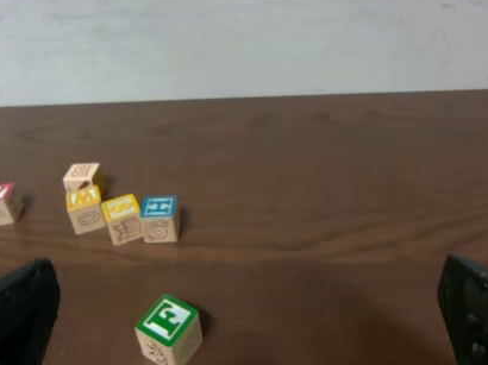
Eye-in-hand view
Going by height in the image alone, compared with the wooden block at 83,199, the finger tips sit lower.
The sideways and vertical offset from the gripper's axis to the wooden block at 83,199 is 6 inches left and 5 inches down.
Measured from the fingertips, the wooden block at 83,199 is 12 inches away.
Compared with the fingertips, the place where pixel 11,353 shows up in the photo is lower.
